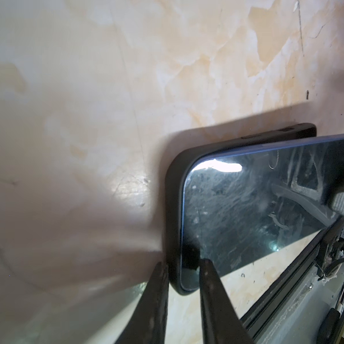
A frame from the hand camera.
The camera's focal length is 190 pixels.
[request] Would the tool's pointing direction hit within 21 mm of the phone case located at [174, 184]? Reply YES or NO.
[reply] NO.
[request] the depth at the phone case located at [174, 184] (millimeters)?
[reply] 81
